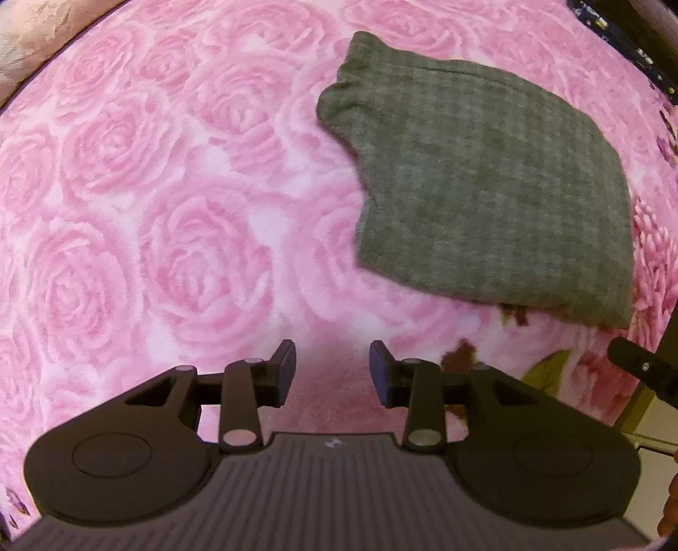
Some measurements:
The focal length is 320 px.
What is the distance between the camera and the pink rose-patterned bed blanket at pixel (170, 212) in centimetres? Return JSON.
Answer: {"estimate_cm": 20.1}
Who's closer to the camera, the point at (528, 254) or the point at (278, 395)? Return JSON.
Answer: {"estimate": "point at (278, 395)"}
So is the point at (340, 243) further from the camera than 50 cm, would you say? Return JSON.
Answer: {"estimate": false}
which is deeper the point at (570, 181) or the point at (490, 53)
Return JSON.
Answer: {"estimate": "point at (490, 53)"}
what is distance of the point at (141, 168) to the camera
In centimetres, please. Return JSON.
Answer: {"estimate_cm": 20.5}
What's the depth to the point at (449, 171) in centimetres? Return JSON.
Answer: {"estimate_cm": 20.0}
